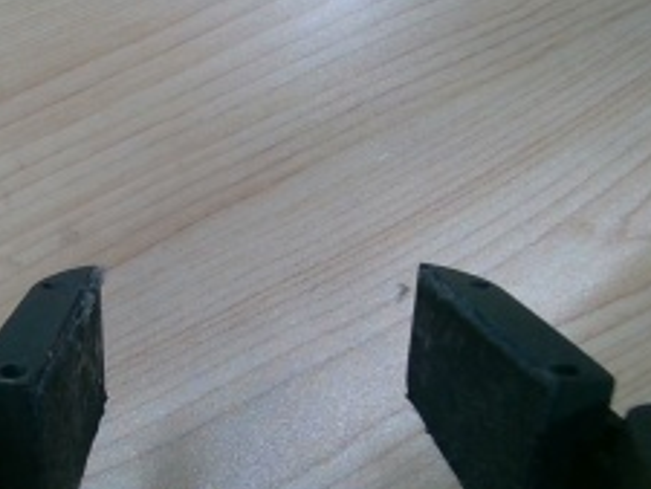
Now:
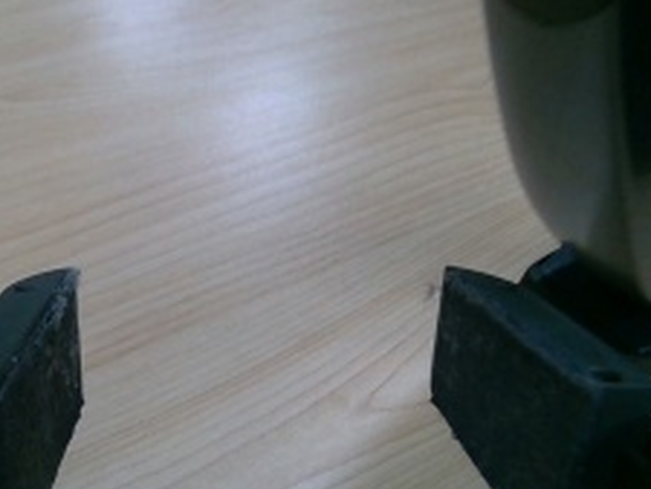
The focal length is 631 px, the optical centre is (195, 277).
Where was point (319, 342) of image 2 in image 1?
[541, 153]
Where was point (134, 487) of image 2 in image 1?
[317, 344]
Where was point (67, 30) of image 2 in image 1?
out of view
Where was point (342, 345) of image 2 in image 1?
[574, 155]
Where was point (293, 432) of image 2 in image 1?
[520, 270]
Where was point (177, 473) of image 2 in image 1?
[371, 325]
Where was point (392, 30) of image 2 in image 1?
out of view
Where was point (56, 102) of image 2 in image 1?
out of view
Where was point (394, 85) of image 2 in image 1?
out of view
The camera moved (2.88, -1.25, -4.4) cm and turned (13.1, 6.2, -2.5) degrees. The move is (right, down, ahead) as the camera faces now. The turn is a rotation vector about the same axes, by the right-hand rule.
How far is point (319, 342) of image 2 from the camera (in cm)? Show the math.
Match in image 1: (541, 153)
Lens distortion: small
With the camera's turn undone = (541, 153) rotated by (-13.1, -6.2, 2.5) degrees = (454, 314)
Parallax in x = 454 - 319 = 135 px
Pixels from centre = 454 - 195 = 259 px
Depth = (focal length * move right - pixels from centre * move ahead) / parallax = (631 * 2.88 - 259 * (-4.4)) / 135 = (1817.28 - (-1139.6)) / 135 = 2956.88 / 135 = 21.9 cm
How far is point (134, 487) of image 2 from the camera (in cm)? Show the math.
Match in image 1: (317, 344)
Lens distortion: small
With the camera's turn undone = (317, 344) rotated by (-13.1, -6.2, 2.5) degrees = (245, 498)
Parallax in x = 245 - 134 = 111 px
Pixels from centre = 245 - 195 = 50 px
Depth = (focal length * move right - pixels from centre * move ahead) / parallax = (631 * 2.88 - 50 * (-4.4)) / 111 = (1817.28 - (-220)) / 111 = 2037.28 / 111 = 18.4 cm
